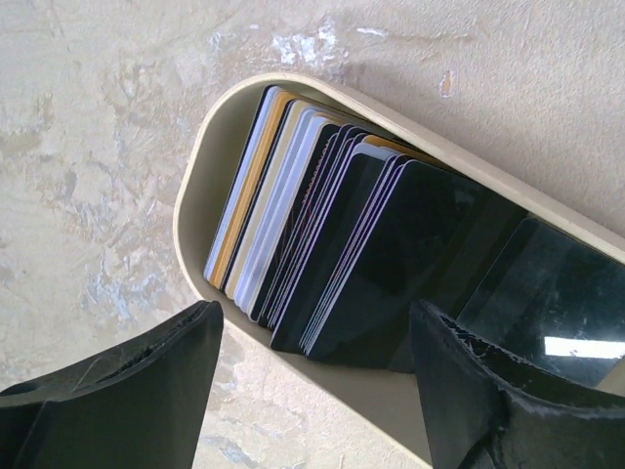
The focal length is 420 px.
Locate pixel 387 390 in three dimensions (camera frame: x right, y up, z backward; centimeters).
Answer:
(2.9, -6.1, -16.1)

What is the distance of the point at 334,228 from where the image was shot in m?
0.14

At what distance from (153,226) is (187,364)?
0.14 meters

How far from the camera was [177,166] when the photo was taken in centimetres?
22.1

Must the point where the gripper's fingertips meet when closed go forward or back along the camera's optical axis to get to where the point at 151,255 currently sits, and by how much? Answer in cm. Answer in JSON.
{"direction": "forward", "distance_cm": 9.7}

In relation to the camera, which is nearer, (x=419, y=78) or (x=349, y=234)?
(x=349, y=234)

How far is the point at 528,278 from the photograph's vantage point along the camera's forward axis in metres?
0.14

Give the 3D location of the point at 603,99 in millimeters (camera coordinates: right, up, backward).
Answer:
(99, 46, -136)

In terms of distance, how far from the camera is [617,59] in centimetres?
13.2

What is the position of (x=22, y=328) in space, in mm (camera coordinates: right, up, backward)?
(-215, -70, -321)

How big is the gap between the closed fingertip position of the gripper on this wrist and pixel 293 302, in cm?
0.8

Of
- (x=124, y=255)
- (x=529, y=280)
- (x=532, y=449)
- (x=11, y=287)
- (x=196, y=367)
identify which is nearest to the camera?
(x=532, y=449)

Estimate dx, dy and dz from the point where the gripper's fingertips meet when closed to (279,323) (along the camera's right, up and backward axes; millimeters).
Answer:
(-13, -6, -5)

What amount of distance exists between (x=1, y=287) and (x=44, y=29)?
19.0cm

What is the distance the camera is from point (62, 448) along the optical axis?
63 mm

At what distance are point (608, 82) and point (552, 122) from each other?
2.0 cm

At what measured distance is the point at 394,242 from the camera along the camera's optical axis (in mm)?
136

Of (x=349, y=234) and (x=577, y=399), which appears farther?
(x=349, y=234)

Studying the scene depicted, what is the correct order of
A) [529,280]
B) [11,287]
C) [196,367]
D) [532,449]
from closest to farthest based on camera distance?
[532,449]
[196,367]
[529,280]
[11,287]

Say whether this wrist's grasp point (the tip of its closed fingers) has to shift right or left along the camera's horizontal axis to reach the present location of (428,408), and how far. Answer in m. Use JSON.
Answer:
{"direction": "right", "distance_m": 0.033}

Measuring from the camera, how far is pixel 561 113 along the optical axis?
0.467 ft

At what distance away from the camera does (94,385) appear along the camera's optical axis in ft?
0.25

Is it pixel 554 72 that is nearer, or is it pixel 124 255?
pixel 554 72

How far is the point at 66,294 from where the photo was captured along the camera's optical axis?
0.29m

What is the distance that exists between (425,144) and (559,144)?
0.189 feet

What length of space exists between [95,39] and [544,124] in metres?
0.22

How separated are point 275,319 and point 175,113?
0.12 meters
